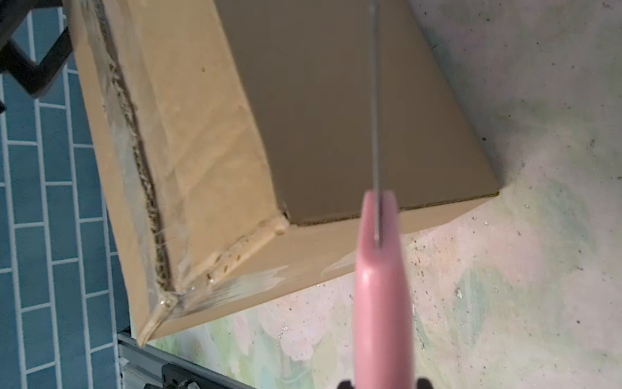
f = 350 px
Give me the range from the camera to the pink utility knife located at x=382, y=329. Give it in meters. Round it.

~0.07 m.

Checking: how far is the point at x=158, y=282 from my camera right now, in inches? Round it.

~6 in.

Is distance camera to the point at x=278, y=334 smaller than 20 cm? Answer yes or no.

No.

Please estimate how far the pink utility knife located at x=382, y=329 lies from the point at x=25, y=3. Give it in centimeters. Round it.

~21 cm.

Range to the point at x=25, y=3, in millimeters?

~188 mm.

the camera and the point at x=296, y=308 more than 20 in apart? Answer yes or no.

No.

